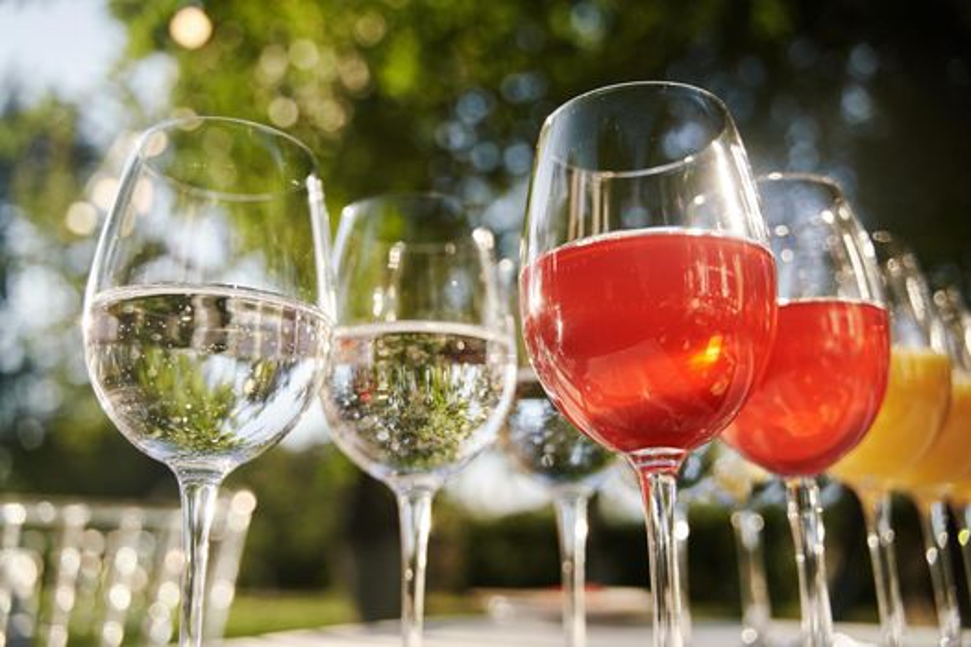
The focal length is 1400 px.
Query: What is the Euclidean distance between point <389, 466> and the wine glass rim at <642, 85> in m?
Result: 0.182
Query: If you measured straight from point <781, 215> to the white wine at <204, 368> with a ruler, what would you get in m?
Result: 0.247
Query: Tell me the distance between the camera and point <411, 407>. Give it in m.
Result: 0.543
Query: More than 0.2 metres between the camera and the white wine at <204, 368>? (yes/no)
Result: yes
Query: Which one's further back, the wine glass rim at <642, 85> or point <389, 466>?
Result: point <389, 466>
Query: Distance of point <781, 215> from the lens in m?
Result: 0.575
Query: Can you tell how far point <428, 439> is from the camera in m?
Result: 0.546
Query: Please estimate how far point <411, 407> lies from point <428, 439>. Give it in m.
Result: 0.014
